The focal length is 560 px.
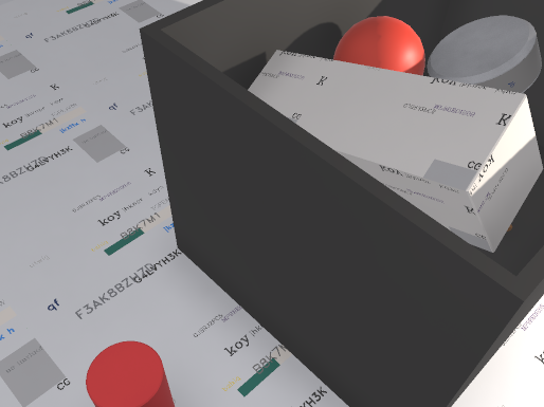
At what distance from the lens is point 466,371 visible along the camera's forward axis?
28.1cm

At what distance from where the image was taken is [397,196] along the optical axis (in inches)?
10.29

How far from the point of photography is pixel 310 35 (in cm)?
45.6

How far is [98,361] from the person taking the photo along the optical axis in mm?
341

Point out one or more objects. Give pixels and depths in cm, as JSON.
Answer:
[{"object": "cylinder", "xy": [129, 386], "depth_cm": 33.1}, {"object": "can", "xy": [489, 54], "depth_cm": 43.7}, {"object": "box", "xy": [417, 136], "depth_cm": 31.6}]

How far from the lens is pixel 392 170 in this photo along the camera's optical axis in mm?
317

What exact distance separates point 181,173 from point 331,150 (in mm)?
164

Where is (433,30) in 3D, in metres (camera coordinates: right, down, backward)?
(0.175, -0.187, -0.613)

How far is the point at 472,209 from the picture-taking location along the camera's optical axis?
297 mm

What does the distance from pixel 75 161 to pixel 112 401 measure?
0.314 metres

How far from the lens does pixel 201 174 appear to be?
38.9cm

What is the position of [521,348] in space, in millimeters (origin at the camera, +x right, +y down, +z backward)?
(205, 119, -452)

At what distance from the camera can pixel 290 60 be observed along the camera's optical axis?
41.0 centimetres
